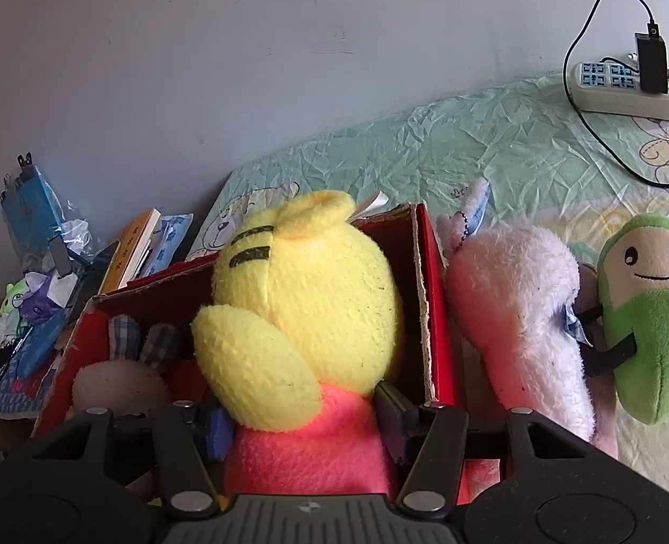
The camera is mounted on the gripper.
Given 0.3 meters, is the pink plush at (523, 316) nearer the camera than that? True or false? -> True
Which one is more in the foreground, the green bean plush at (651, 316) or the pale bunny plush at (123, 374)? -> green bean plush
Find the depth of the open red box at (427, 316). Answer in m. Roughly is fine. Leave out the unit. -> 0.14
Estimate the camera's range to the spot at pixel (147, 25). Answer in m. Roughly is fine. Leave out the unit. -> 0.49
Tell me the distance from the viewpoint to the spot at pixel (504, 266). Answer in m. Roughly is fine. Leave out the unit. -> 0.17
